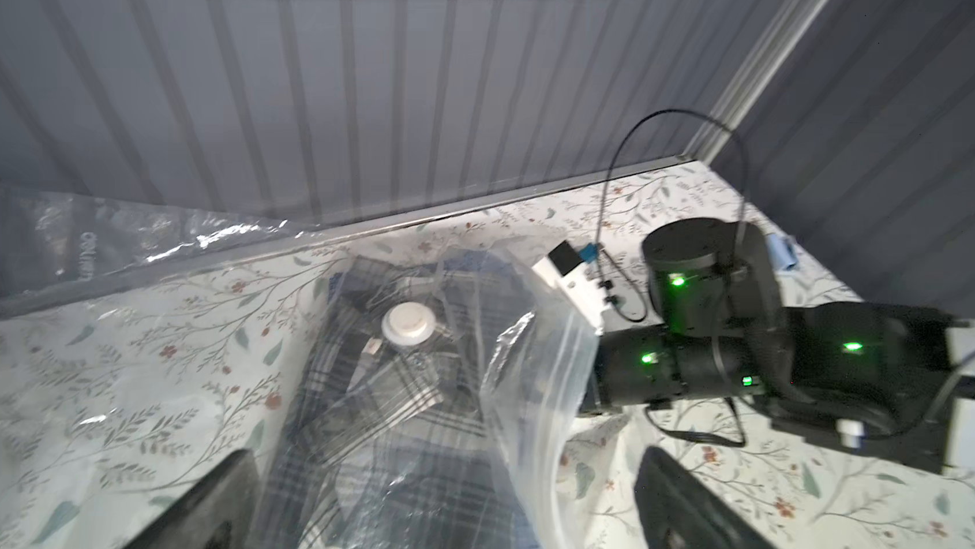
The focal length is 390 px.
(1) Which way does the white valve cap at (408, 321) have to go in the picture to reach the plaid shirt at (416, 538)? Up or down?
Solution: down
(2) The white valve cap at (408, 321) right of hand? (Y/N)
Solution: N
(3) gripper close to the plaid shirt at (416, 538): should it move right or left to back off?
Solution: right
